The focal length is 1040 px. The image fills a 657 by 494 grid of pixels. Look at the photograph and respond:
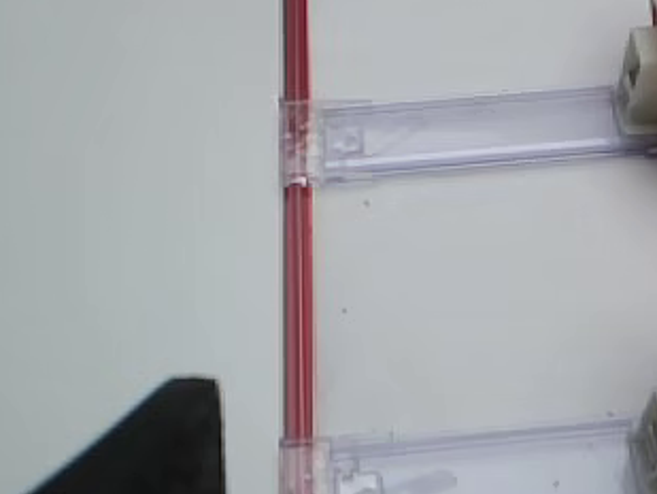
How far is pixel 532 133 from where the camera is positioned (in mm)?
410

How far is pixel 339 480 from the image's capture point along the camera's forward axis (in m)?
0.339

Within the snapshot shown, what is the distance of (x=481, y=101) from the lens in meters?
0.422

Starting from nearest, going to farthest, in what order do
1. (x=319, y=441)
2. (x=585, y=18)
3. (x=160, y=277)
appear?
(x=319, y=441) → (x=160, y=277) → (x=585, y=18)

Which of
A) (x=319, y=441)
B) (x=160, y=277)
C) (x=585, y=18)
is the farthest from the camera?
(x=585, y=18)

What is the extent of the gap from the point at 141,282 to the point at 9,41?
0.472 ft

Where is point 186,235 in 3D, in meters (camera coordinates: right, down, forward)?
(-0.053, -0.005, 0.398)

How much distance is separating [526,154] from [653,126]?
50 millimetres

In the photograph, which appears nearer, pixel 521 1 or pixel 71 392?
pixel 71 392

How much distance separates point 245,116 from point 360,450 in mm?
153

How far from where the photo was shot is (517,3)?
1.477 ft

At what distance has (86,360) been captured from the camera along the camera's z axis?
374mm

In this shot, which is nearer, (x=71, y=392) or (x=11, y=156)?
(x=71, y=392)

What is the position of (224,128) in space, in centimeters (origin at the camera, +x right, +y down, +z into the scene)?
(-4.2, -4.8, 42.6)

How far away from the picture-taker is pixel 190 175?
1.358ft

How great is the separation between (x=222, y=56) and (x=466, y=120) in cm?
11.0

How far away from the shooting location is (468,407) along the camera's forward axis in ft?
1.148

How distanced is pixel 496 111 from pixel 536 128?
18 mm

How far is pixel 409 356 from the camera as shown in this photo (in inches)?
14.27

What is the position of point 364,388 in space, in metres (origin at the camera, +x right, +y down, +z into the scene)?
(0.012, 0.048, 0.357)

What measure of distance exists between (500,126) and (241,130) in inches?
4.12

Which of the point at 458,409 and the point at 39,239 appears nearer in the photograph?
the point at 458,409

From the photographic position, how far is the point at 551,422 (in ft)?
1.124
